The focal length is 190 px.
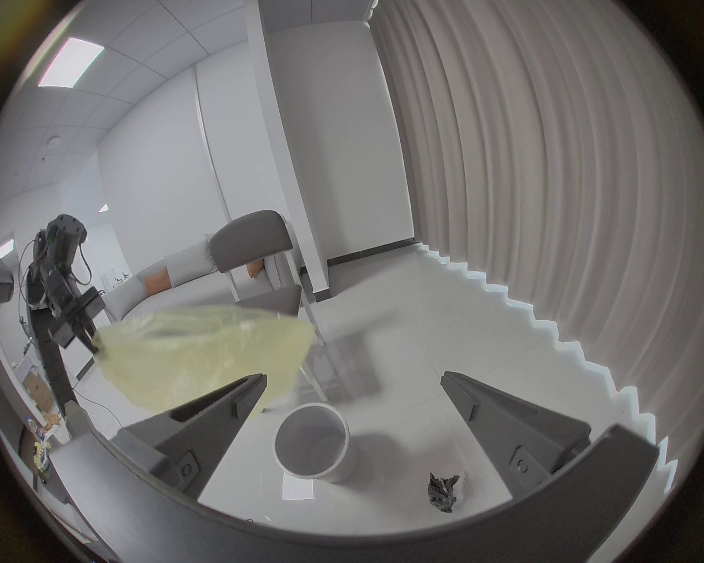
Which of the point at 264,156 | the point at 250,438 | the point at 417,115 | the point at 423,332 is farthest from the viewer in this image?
the point at 264,156

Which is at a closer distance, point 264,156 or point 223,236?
point 223,236

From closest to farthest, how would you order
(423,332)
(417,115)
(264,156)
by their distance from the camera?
(423,332)
(417,115)
(264,156)

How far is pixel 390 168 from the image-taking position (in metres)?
1.898

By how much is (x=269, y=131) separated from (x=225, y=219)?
1253 millimetres

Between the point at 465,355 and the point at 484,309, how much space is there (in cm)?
39.8

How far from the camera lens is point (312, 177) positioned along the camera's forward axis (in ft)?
5.981

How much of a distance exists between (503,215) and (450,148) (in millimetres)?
651

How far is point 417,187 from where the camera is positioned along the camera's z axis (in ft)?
5.970

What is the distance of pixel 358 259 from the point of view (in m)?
2.252

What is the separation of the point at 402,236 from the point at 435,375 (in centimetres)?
177.4

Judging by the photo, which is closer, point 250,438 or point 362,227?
point 250,438

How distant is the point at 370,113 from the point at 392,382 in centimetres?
242.0

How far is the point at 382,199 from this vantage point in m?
2.011

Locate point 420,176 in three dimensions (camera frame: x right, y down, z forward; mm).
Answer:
(688, -1055, 1691)

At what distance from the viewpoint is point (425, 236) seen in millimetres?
2021

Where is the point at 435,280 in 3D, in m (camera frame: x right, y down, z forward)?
(0.682, -0.014, 1.456)

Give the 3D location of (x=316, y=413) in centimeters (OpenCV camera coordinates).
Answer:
(-11.3, 42.6, 53.2)

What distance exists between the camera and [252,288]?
1386 millimetres

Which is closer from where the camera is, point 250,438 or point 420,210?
point 250,438

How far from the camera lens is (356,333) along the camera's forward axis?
1.126 metres

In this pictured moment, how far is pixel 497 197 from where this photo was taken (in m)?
0.895

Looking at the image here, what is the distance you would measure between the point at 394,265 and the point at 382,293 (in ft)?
1.660
